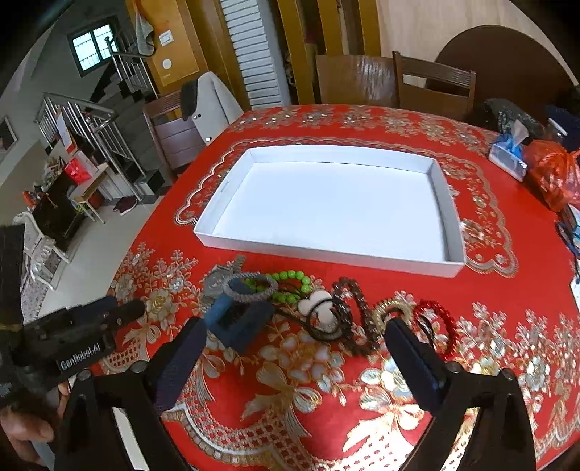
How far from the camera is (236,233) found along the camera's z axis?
0.306 meters

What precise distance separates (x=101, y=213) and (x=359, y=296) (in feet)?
10.319

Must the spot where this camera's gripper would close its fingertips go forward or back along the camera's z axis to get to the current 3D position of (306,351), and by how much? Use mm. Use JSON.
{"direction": "forward", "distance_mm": 78}

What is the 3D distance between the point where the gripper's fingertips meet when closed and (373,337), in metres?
0.115

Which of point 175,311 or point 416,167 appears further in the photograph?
point 416,167

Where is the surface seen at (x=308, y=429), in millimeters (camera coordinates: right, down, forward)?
(15, 161, 163)

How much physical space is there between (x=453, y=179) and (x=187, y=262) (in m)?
0.464

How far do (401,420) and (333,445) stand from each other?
0.222 ft

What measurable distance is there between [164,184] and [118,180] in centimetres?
60.8

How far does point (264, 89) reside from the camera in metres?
0.925

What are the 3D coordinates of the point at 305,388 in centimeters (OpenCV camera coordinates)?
(1.3, 12.5, 18.6)

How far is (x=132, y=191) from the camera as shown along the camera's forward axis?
1.783 m

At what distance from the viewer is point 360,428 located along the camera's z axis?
0.155m

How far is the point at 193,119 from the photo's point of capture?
78.6cm

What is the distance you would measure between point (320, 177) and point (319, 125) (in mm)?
226

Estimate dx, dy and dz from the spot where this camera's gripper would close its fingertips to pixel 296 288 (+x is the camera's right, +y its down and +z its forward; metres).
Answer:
(0.004, -0.002, 0.113)

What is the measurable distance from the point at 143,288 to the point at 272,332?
21.8 centimetres

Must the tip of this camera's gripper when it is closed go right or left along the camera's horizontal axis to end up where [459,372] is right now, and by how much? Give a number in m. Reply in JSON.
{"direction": "right", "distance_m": 0.060}

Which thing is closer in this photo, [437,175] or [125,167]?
[437,175]

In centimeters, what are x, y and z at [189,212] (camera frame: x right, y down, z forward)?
(-18.2, -7.9, 36.0)

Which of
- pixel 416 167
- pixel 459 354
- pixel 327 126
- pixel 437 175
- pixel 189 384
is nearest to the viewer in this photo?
pixel 459 354

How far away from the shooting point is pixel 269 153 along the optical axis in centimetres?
37.9

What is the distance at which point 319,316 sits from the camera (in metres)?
0.218

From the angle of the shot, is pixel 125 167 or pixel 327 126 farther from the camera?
pixel 125 167

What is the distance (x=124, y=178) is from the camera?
5.390ft

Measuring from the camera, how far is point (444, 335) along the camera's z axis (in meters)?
0.185

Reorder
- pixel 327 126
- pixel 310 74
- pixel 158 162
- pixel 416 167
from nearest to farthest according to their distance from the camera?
pixel 416 167, pixel 327 126, pixel 310 74, pixel 158 162
